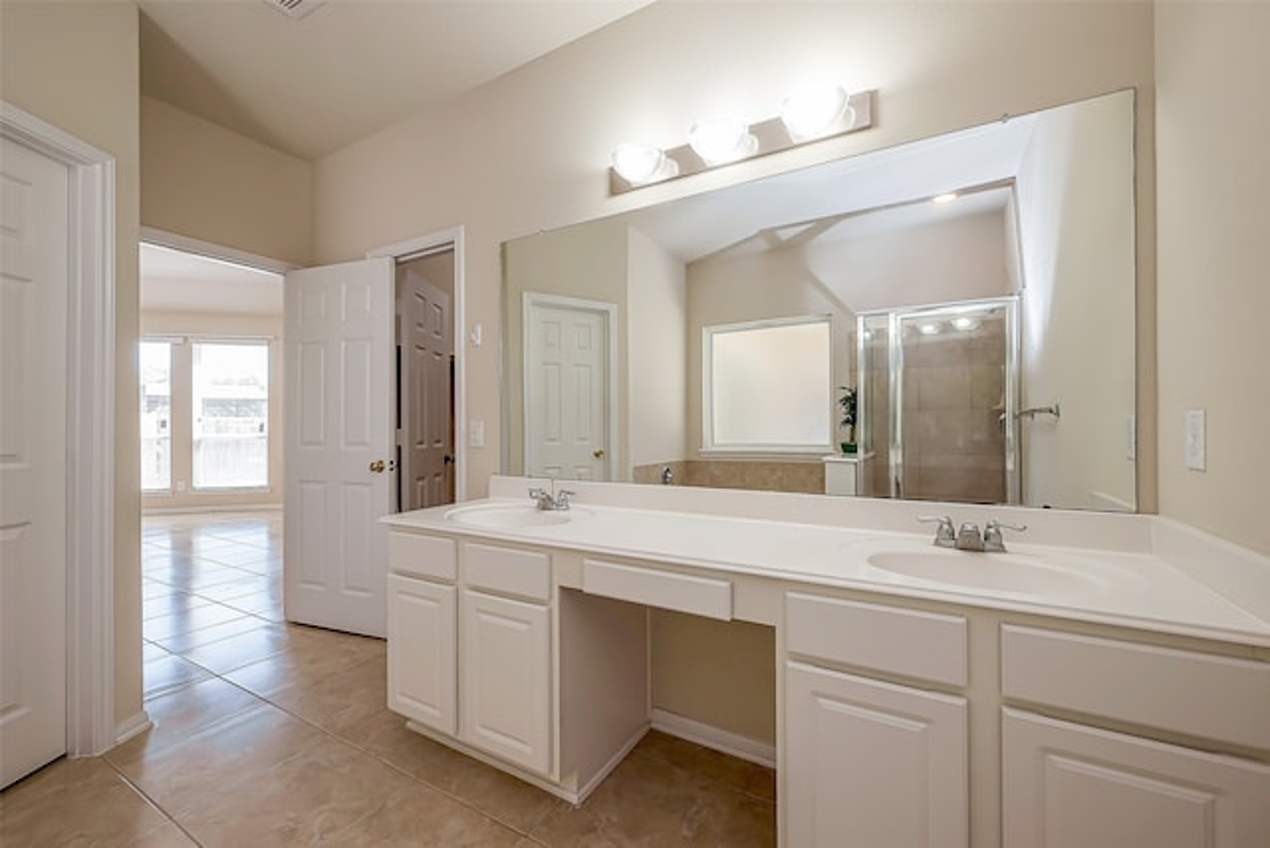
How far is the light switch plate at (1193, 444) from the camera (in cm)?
109.9
